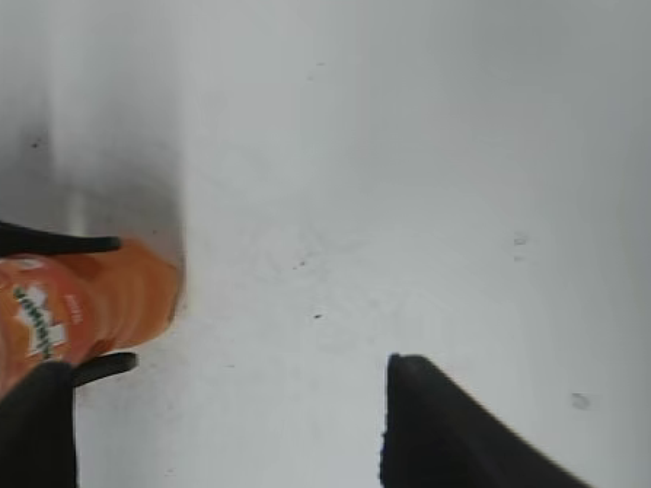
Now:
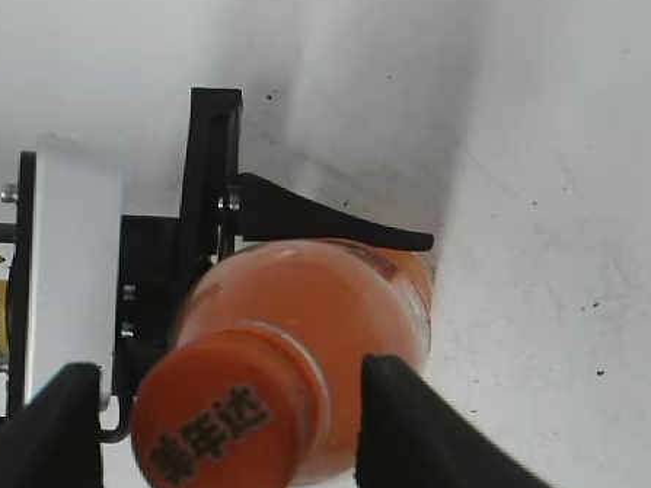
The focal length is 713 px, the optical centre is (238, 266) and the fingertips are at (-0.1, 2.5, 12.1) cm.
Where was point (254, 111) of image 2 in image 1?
[24, 158]
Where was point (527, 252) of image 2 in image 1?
[246, 232]
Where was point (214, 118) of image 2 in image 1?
out of view
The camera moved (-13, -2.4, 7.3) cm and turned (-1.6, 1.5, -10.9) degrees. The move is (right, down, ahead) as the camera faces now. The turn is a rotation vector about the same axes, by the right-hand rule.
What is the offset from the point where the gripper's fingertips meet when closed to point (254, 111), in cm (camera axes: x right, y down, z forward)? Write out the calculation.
In image 1: (24, 158)
Lens distortion: small
Corrected for the turn = (24, 158) rotated by (1.6, -1.5, 10.9) degrees = (29, 96)
Disparity in x = 29 - 254 = -225 px
Pixels from centre = 29 - 238 = -209 px
Depth = (focal length · move right - pixels from centre · move ahead) / disparity = (713 · (-13) - (-209) · 7.3) / (-225) = (-9269 - (-1525.7)) / (-225) = -7743.3 / (-225) = 34.4 cm
Right of the camera = (x - centre x) · depth / focal length = (254 - 238) · 34.4 / 713 = 0.8 cm
Down from the camera = (y - centre y) · depth / focal length = (111 - 266) · 34.4 / 713 = -7.5 cm
From the fingertips = (right, down, depth) - fingertips = (0.8, -7.5, 34.4) - (-0.1, 2.5, 12.1) = (0.9, -10.0, 22.3) cm
Would closing now pinch that exact spot? no
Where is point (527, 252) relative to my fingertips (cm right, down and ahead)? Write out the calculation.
In image 1: (246, 232)
Lens distortion: small
Corrected for the turn = (246, 232) rotated by (1.6, -1.5, 10.9) degrees = (236, 212)
Disparity in x = 236 - 527 = -291 px
Pixels from centre = 236 - 238 = -2 px
Depth = (focal length · move right - pixels from centre · move ahead) / disparity = (713 · (-13) - (-2) · 7.3) / (-291) = (-9269 - (-14.6)) / (-291) = -9254.4 / (-291) = 31.8 cm
Right of the camera = (x - centre x) · depth / focal length = (527 - 238) · 31.8 / 713 = 12.9 cm
Down from the camera = (y - centre y) · depth / focal length = (252 - 266) · 31.8 / 713 = -0.6 cm
From the fingertips = (right, down, depth) - fingertips = (12.9, -0.6, 31.8) - (-0.1, 2.5, 12.1) = (13.0, -3.1, 19.7) cm
Would closing now pinch that exact spot? no
